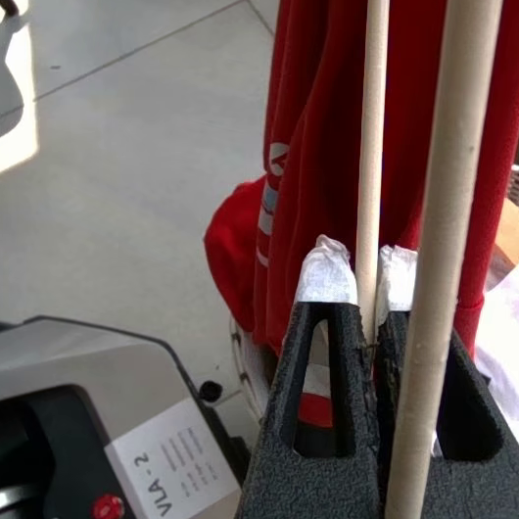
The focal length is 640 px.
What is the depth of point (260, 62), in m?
1.13
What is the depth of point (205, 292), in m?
0.95
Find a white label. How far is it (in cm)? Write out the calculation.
Location: (174, 468)
Endpoints: (143, 422), (196, 515)
Apparent size = sqrt((196 - 143)^2 + (515 - 422)^2) = 107 px
Real size: about 10.3 cm
Depth = focal length * real size / apparent size = 640 * 10.3 / 107 = 61.6 cm
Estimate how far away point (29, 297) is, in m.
0.94
